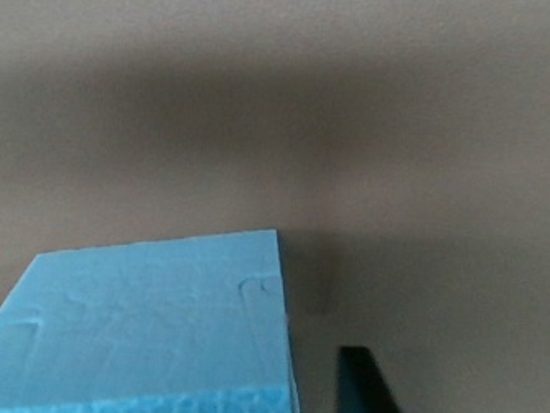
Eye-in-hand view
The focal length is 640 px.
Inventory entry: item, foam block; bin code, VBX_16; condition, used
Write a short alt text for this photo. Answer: Blue block against a plain brownish surface
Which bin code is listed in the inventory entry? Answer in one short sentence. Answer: The bin code listed is VBX_16.
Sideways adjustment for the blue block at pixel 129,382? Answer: 0.3 centimetres to the left
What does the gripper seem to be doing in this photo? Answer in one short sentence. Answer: It seems to be moving close to a blue block, perhaps to pick it up.
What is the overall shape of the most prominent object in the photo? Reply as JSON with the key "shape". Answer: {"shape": "rectangular block"}
